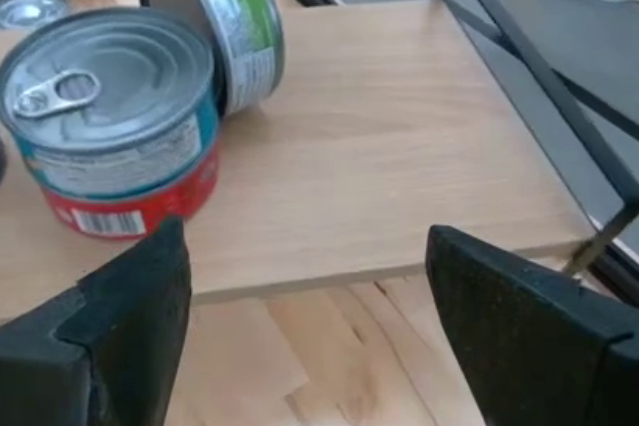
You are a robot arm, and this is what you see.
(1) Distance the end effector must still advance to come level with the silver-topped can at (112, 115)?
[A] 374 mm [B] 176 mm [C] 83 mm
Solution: [C] 83 mm
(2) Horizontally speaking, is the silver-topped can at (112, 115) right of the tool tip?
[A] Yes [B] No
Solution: [B] No
